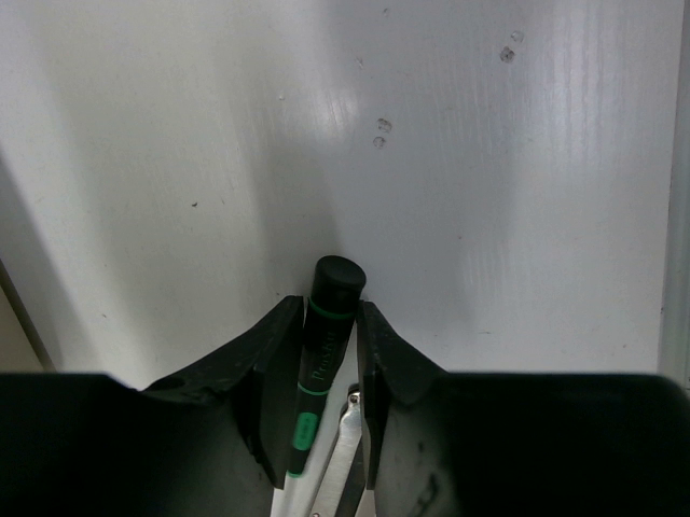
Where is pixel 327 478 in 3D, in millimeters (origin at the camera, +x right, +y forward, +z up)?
(-8, 180, -93)

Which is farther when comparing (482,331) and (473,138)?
(482,331)

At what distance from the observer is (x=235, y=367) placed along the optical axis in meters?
0.09

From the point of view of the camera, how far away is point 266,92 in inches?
4.98

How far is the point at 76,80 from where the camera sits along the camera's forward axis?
13.0 centimetres

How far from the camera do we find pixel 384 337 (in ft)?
0.34

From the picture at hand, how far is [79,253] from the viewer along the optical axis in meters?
0.15

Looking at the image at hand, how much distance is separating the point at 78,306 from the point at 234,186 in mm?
83

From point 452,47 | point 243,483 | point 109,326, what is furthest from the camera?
point 109,326

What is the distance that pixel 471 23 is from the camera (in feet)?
0.38

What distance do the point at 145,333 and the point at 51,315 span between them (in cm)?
3.8

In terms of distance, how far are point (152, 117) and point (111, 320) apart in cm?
8.1

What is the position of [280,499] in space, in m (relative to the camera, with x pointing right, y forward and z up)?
(-0.029, 0.190, -0.107)

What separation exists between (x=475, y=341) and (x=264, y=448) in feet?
0.30

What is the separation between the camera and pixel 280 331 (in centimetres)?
11.0

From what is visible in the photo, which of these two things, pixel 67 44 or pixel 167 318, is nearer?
pixel 67 44

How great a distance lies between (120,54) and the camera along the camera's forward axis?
126mm
